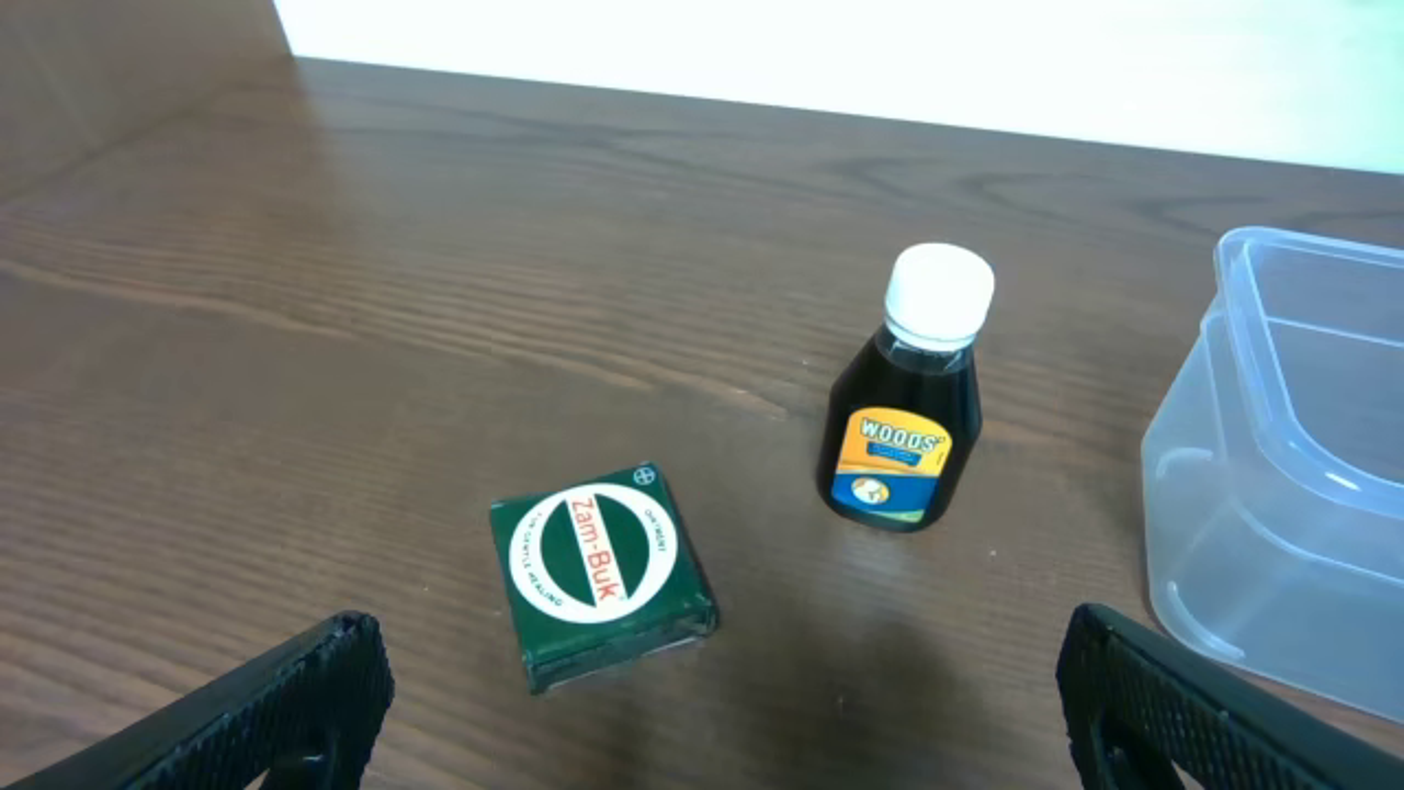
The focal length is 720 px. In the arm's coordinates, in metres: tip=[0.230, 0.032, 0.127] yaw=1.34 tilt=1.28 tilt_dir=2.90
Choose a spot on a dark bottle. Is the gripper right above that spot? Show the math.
Dark bottle: pixel (904, 396)
Going straight down, the gripper lands: below the picture
Offset right in the picture ~ 0.068 m
Offset up in the picture ~ 0.126 m
Picture right, in the arm's axes = (cos(yaw), sin(yaw)) = (cos(1.34), sin(1.34)) = (0.229, 0.973)
Picture up, in the arm's axes = (-sin(yaw), cos(yaw)) = (-0.973, 0.229)
Move = offset right * picture right + offset up * picture up = 0.068 * (0.229, 0.973) + 0.126 * (-0.973, 0.229) = (-0.107, 0.095) m
Target = tip + move = (0.230, 0.032) + (-0.107, 0.095) = (0.123, 0.127) m
Length of the move = sqrt((-0.107)**2 + 0.095**2) = 0.143 m
Lined up (within 0.02 m)? 0.143 >= 0.02, so no
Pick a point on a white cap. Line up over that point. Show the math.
White cap: pixel (944, 275)
Going straight down, the gripper lands: below the picture
Offset right in the picture ~ 0.073 m
Offset up in the picture ~ 0.136 m
Picture right, in the arm's axes = (cos(yaw), sin(yaw)) = (cos(1.34), sin(1.34)) = (0.229, 0.973)
Picture up, in the arm's axes = (-sin(yaw), cos(yaw)) = (-0.973, 0.229)
Move = offset right * picture right + offset up * picture up = 0.073 * (0.229, 0.973) + 0.136 * (-0.973, 0.229) = (-0.116, 0.102) m
Target = tip + move = (0.230, 0.032) + (-0.116, 0.102) = (0.114, 0.134) m
Length of the move = sqrt((-0.116)**2 + 0.102**2) = 0.154 m
Lined up to begin with (within 0.02 m)? 0.154 >= 0.02, so no
